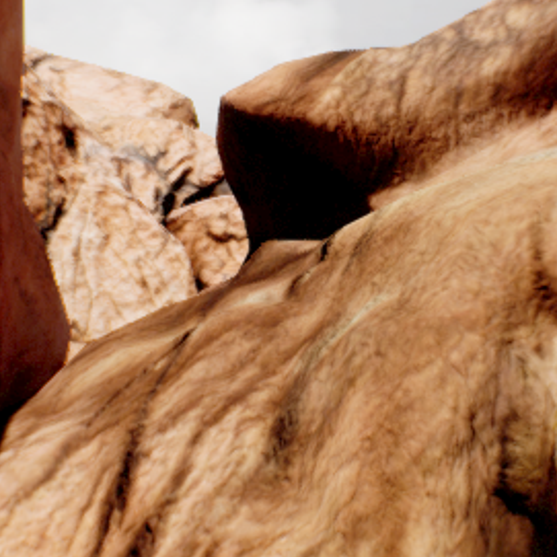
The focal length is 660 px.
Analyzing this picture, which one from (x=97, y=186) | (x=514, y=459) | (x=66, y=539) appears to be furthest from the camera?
(x=97, y=186)

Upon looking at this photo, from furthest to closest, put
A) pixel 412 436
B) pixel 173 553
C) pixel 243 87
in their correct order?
pixel 243 87 > pixel 173 553 > pixel 412 436

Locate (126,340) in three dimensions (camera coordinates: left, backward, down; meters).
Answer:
(1.41, -6.42, 0.55)

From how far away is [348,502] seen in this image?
3.78 m

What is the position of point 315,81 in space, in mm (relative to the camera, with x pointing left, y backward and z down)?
(-366, -6148, -1903)

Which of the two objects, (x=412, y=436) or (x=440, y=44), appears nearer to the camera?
(x=412, y=436)

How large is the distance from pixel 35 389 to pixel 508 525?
7110 mm

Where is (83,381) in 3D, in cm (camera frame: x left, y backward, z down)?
(166, -593, 86)

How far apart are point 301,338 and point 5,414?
280cm

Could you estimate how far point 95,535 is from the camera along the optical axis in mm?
4661

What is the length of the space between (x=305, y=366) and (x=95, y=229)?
29783 millimetres

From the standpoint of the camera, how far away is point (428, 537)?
3.53 meters

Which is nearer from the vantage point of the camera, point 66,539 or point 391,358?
point 391,358

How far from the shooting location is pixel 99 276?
3201 centimetres

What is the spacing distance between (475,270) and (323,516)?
1693 millimetres

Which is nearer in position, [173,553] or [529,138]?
[173,553]

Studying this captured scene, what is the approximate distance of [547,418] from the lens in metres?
3.39

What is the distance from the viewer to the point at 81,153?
3567 centimetres

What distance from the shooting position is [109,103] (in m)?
69.8

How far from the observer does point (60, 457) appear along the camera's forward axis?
5.09m

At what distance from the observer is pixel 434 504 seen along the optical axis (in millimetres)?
3551

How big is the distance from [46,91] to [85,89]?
4066cm

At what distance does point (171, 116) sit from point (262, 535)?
70970 mm
